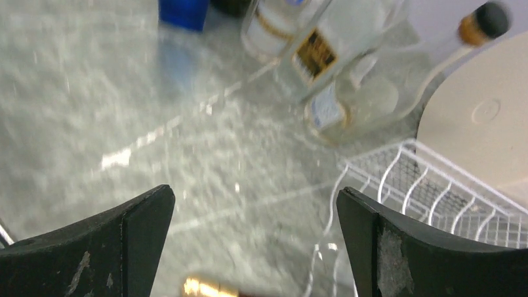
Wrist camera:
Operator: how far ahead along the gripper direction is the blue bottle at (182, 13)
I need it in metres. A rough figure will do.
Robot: 0.29 m
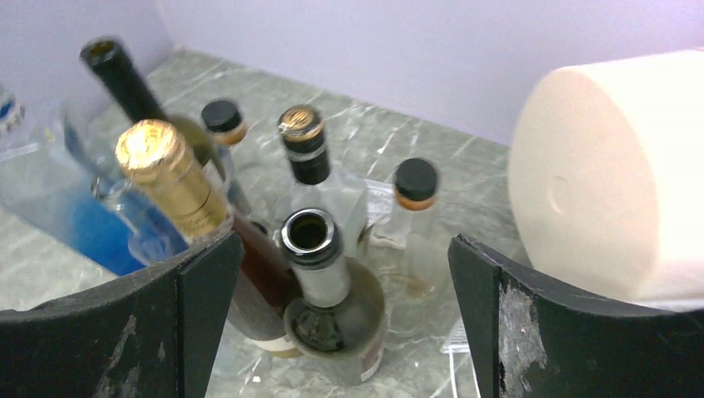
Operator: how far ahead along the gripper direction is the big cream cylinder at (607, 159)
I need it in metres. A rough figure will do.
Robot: 0.12 m
